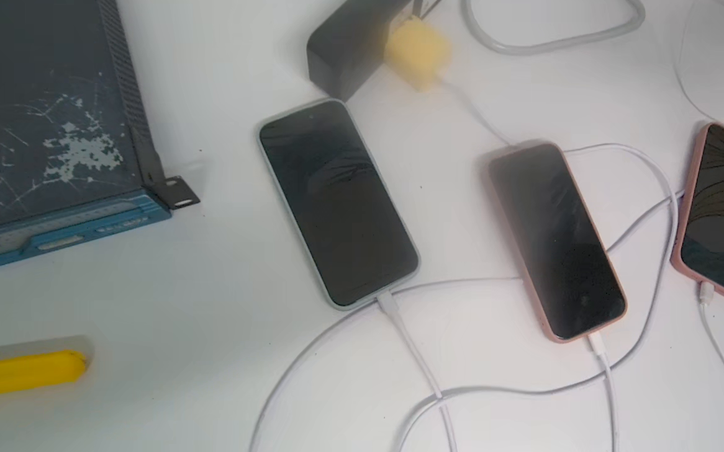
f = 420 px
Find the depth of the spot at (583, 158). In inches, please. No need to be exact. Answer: 14
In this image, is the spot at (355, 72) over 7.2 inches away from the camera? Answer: yep
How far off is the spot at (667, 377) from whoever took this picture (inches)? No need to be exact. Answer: 11
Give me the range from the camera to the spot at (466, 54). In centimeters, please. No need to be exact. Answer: 38
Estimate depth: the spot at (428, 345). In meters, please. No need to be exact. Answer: 0.30
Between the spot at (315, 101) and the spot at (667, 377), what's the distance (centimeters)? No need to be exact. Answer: 35
